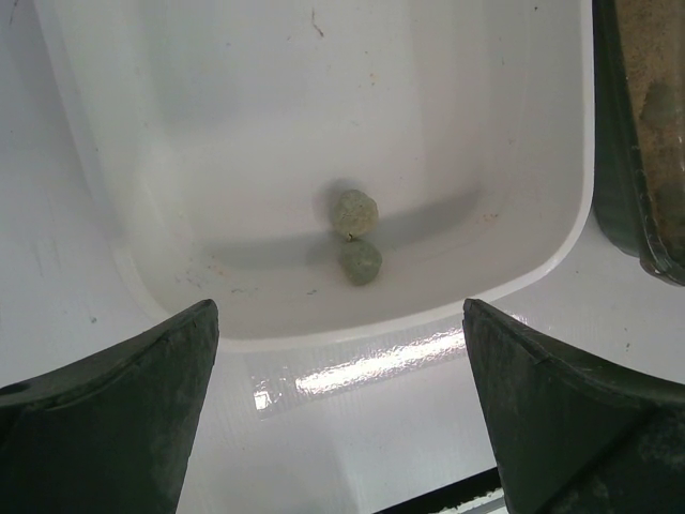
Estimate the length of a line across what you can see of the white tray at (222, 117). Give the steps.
Real size ~ 27.3 cm
Opposite edges: (86, 175), (591, 175)
Apparent size = 591 - 86 = 505 px
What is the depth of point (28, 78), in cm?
24.0
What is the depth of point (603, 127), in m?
0.288
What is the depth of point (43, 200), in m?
0.250
